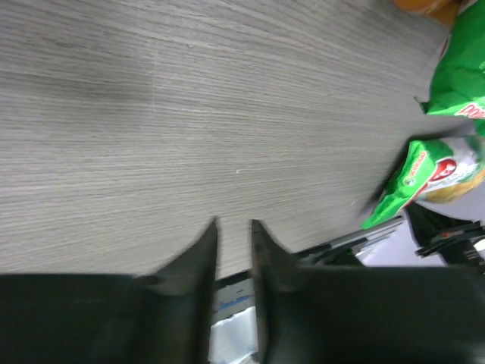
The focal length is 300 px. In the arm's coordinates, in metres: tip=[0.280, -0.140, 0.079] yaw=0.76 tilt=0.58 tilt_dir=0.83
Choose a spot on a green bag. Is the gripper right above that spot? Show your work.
Green bag: at (457, 90)
Spot straight below the gripper: (178, 145)
Gap right in the image: about 0.138 m
Gap up in the image: about 0.035 m
Image right, in the arm's axes = (cos(yaw), sin(yaw)) = (cos(0.76), sin(0.76)) = (0.725, 0.689)
Image up, in the arm's axes = (-sin(yaw), cos(yaw)) = (-0.689, 0.725)
Move = gap right * image right + gap up * image up = 0.138 * (0.725, 0.689) + 0.035 * (-0.689, 0.725) = (0.076, 0.120) m
Target = tip + move = (0.280, -0.140) + (0.076, 0.120) = (0.356, -0.020) m
Distance to move = sqrt(0.076^2 + 0.120^2) = 0.142 m
Lined up (within 0.02 m)? 0.142 >= 0.02, so no
